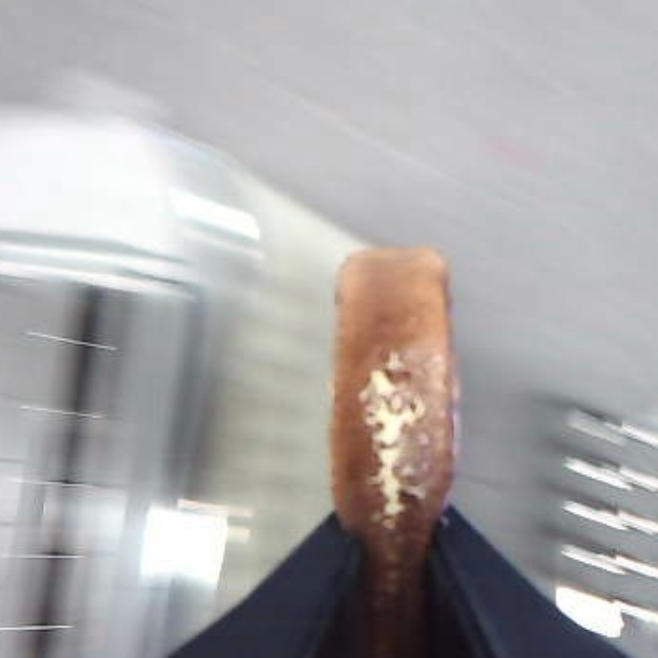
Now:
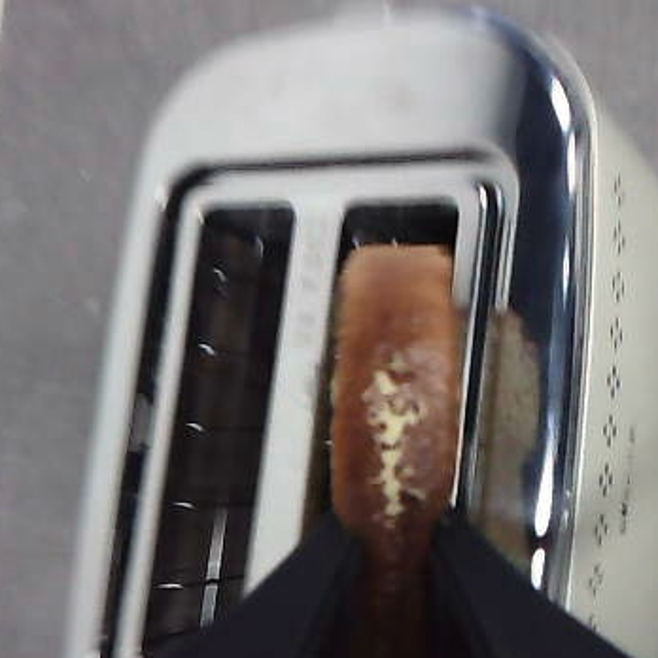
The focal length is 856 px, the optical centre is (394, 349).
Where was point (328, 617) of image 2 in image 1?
on the gripper
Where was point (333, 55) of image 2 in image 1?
[33, 142]
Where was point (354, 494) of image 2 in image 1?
moved
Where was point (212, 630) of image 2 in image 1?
on the gripper
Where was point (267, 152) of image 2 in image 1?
out of view
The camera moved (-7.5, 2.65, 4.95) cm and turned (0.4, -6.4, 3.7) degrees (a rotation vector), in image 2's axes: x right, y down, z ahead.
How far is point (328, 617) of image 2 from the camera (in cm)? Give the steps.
In image 1: it moves with the camera, so can't triangulate
Estimated depth ≈ 9.6 cm
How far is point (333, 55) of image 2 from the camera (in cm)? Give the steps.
In image 1: (33, 142)
Lens distortion: small
Without the rotation = (33, 142) rotated by (-0.4, 6.4, -3.7) degrees = (130, 176)
Shift in x = 130 - 333 = -203 px
Pixels from centre = 130 - 394 = -264 px
Depth = (focal length * move right - pixels from centre * move ahead) / shift = (856 * (-7.5) - (-264) * 4.95) / (-203) = (-6420 - (-1306.8)) / (-203) = -5113.2 / (-203) = 25.2 cm
